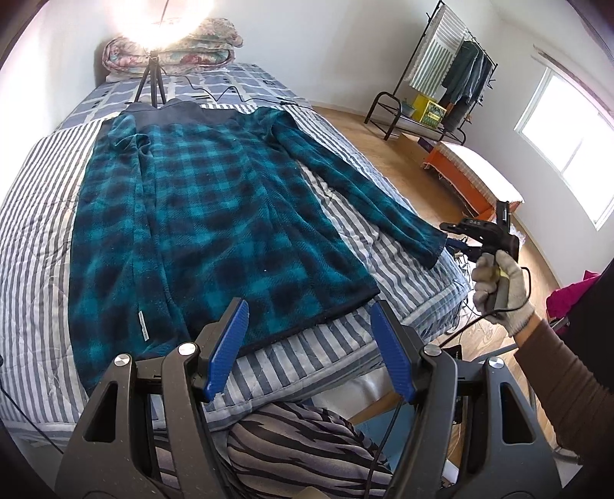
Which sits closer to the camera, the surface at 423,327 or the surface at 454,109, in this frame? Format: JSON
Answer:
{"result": "surface at 423,327"}
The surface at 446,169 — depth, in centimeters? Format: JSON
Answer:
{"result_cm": 147.5}
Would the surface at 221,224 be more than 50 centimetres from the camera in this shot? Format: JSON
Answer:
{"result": false}
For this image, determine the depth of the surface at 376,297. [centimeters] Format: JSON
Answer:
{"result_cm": 30.6}
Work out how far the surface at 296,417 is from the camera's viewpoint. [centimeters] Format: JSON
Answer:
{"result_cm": 17.3}
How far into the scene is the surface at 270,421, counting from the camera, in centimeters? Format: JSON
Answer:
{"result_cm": 16.3}
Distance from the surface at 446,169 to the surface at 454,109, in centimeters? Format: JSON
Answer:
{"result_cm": 111.2}
